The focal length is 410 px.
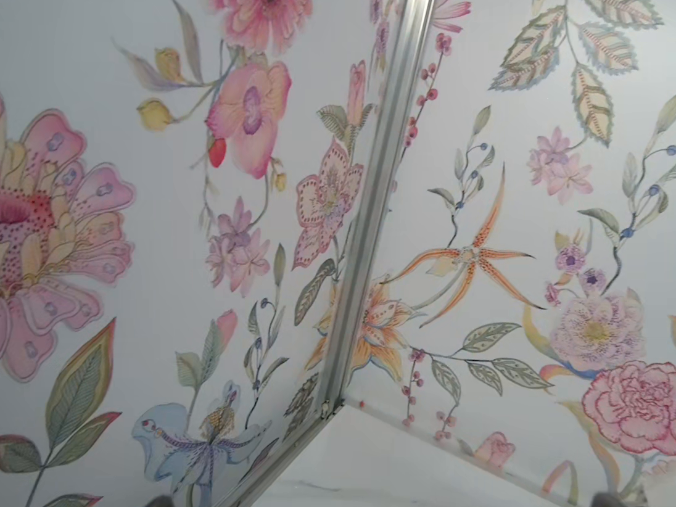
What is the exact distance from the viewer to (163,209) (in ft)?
1.061

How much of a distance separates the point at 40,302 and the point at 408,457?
0.476 metres

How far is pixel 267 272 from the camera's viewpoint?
0.466 metres

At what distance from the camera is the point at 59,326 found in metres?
0.279

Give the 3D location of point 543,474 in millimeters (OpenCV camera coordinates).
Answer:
(315, 315, 581)

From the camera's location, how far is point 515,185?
0.568 meters

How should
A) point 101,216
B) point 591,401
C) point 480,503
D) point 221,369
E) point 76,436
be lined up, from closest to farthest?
1. point 101,216
2. point 76,436
3. point 221,369
4. point 480,503
5. point 591,401

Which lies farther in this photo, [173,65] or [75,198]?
[173,65]

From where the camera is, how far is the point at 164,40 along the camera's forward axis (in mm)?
289

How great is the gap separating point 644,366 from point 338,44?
549mm

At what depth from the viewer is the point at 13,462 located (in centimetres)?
27.6

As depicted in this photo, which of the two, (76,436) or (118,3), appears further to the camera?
(76,436)

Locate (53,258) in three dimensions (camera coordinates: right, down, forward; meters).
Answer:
(-0.164, 0.004, 0.264)

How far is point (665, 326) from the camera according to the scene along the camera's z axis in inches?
19.79

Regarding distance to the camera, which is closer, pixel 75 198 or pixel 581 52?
pixel 75 198

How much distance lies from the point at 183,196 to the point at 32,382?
148mm

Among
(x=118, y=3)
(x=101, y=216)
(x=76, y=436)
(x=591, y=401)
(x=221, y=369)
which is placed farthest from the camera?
(x=591, y=401)

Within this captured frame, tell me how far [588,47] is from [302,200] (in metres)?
0.408

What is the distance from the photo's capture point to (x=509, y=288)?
58.4cm

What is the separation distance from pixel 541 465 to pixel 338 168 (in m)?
0.508

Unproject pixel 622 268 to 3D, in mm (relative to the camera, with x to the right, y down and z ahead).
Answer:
(385, 19, 519)

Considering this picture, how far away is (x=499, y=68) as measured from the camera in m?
0.562

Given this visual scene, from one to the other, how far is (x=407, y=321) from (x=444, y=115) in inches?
11.67
